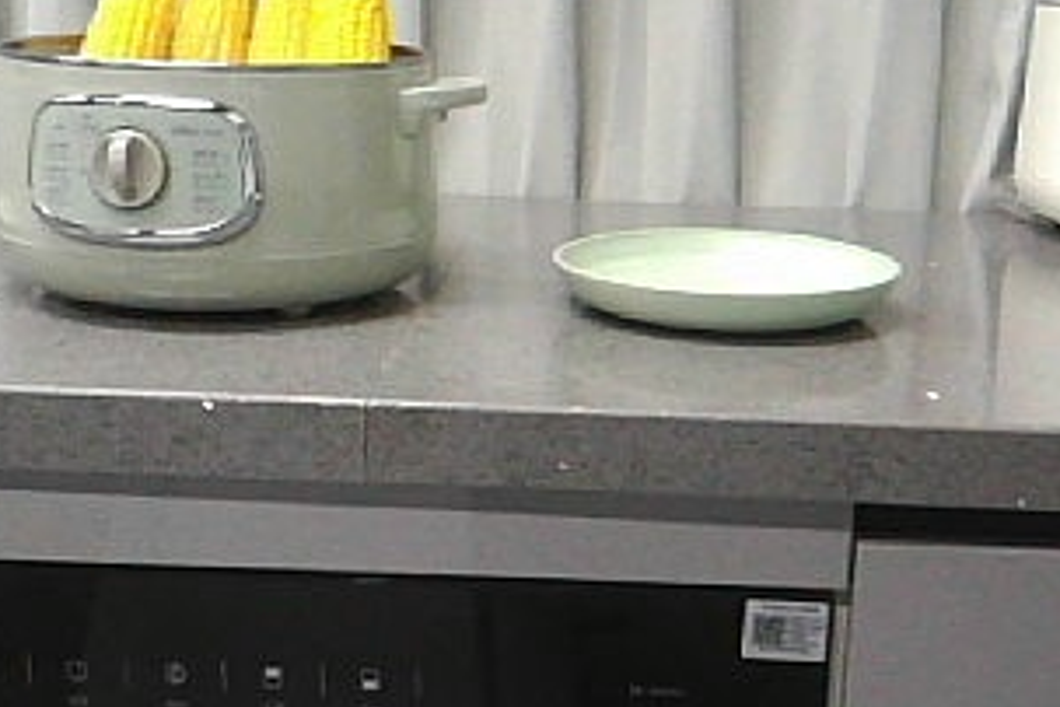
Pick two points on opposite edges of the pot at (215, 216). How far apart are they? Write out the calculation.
Actual size ≈ 12.9 cm
Edge pixels: (212, 311), (220, 66)
Size in the image = √((220 - 212)² + (311 - 66)²) = 245 px
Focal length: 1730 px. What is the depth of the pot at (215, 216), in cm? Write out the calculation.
Distance = focal length × actual size / size in the image = 1730 × 12.9 / 245 = 91.1 cm
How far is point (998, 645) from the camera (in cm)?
85.2
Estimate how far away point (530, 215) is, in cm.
125.4
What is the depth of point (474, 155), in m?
1.41
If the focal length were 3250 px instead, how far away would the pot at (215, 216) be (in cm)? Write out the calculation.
Distance = focal length × actual size / size in the image = 3250 × 12.9 / 245 = 171.1 cm
